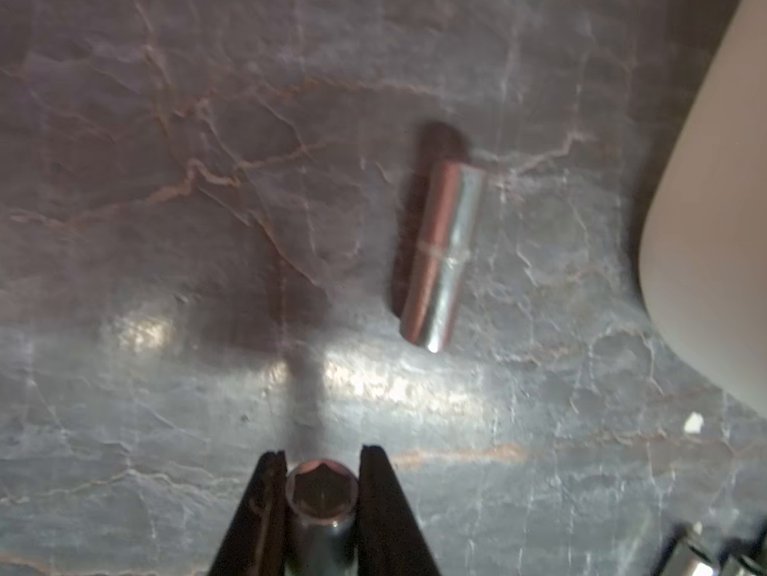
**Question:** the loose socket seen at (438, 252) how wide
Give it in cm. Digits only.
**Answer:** 1.4

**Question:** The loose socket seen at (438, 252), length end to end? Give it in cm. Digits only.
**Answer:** 4.8

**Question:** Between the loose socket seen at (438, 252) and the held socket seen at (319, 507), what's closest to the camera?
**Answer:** held socket

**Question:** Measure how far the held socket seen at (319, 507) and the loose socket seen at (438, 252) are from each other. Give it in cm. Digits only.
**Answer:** 6.2

